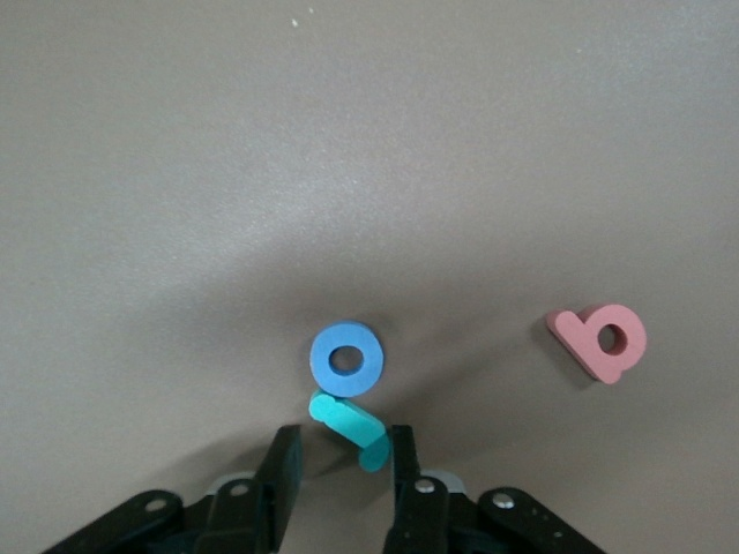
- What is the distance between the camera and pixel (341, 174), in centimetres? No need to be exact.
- Around 15 cm
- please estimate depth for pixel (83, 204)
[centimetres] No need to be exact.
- Around 15 cm
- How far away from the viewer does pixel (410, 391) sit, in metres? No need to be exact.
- Around 0.16 m
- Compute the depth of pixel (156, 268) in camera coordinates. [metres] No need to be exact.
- Around 0.15 m
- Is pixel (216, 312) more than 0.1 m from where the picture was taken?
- Yes
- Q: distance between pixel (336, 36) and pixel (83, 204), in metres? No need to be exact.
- Around 0.10 m
